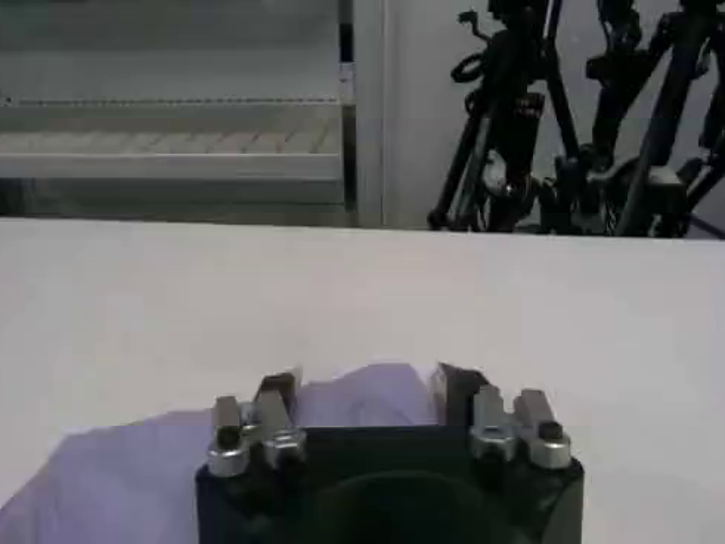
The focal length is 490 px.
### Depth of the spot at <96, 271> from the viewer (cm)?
32.6

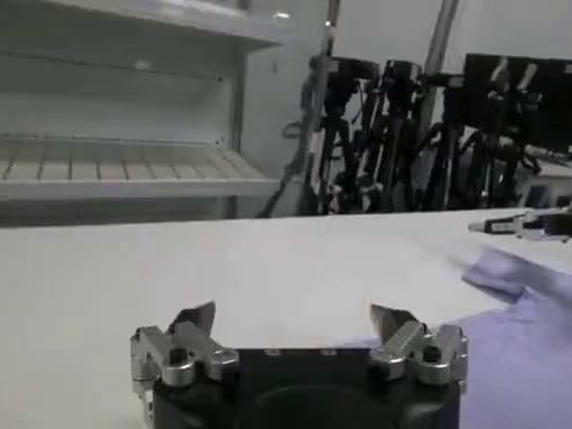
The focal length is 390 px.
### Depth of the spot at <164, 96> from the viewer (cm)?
114.0

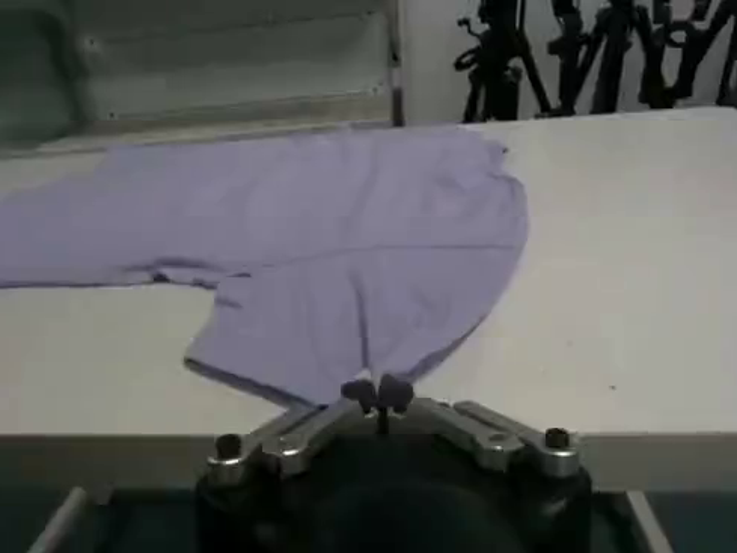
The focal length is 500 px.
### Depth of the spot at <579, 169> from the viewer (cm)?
43.5

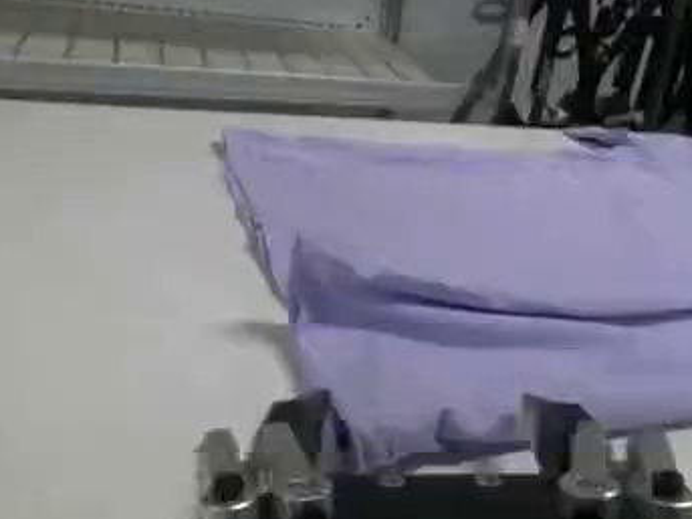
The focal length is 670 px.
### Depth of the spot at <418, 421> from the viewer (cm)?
23.7

